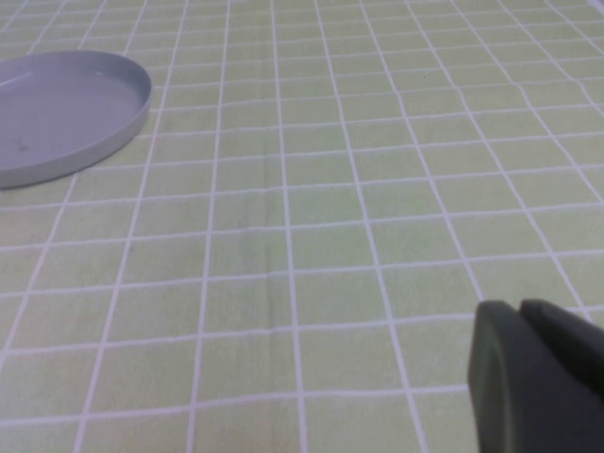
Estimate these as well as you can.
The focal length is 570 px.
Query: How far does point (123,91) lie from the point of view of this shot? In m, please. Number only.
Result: 0.509
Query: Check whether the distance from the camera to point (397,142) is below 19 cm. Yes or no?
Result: no
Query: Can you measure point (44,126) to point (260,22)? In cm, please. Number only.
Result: 26.6
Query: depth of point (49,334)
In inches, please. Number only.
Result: 12.2
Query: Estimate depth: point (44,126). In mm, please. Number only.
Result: 469
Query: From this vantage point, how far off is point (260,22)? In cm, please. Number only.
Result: 62.1
